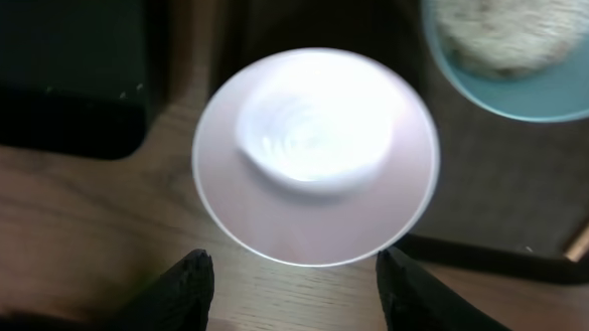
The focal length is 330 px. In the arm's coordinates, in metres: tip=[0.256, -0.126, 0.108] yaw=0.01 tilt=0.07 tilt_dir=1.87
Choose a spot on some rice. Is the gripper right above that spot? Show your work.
Rice: pixel (518, 14)
Spot straight below the gripper: (294, 135)
Error right in the image ≈ 0.109 m
Error up in the image ≈ 0.071 m
Image right, in the arm's axes = (cos(yaw), sin(yaw)) = (cos(0.01), sin(0.01)) = (1.000, 0.010)
Image up, in the arm's axes = (-sin(yaw), cos(yaw)) = (-0.010, 1.000)
Move = error right × image right + error up × image up = 0.109 × (1.000, 0.010) + 0.071 × (-0.010, 1.000) = (0.108, 0.072) m
Target = tip + move = (0.256, -0.126) + (0.108, 0.072) = (0.364, -0.054) m
Length of the move = √(0.108² + 0.072²) = 0.130 m
Lined up (within 0.02 m)? 0.130 ≥ 0.02, so no
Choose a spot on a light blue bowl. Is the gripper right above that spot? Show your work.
Light blue bowl: pixel (561, 95)
Spot straight below the gripper: (294, 135)
Error right in the image ≈ 0.129 m
Error up in the image ≈ 0.035 m
Image right, in the arm's axes = (cos(yaw), sin(yaw)) = (cos(0.01), sin(0.01)) = (1.000, 0.010)
Image up, in the arm's axes = (-sin(yaw), cos(yaw)) = (-0.010, 1.000)
Move = error right × image right + error up × image up = 0.129 × (1.000, 0.010) + 0.035 × (-0.010, 1.000) = (0.129, 0.036) m
Target = tip + move = (0.256, -0.126) + (0.129, 0.036) = (0.385, -0.090) m
Length of the move = √(0.129² + 0.036²) = 0.134 m
Lined up (within 0.02 m)? 0.134 ≥ 0.02, so no
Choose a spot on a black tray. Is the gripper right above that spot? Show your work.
Black tray: pixel (525, 179)
Spot straight below the gripper: (294, 135)
Error right in the image ≈ 0.150 m
Error up in the image ≈ -0.027 m
Image right, in the arm's axes = (cos(yaw), sin(yaw)) = (cos(0.01), sin(0.01)) = (1.000, 0.010)
Image up, in the arm's axes = (-sin(yaw), cos(yaw)) = (-0.010, 1.000)
Move = error right × image right + error up × image up = 0.150 × (1.000, 0.010) + (-0.027) × (-0.010, 1.000) = (0.150, -0.025) m
Target = tip + move = (0.256, -0.126) + (0.150, -0.025) = (0.406, -0.151) m
Length of the move = √(0.150² + (-0.025)²) = 0.152 m
Lined up (within 0.02 m)? 0.152 ≥ 0.02, so no
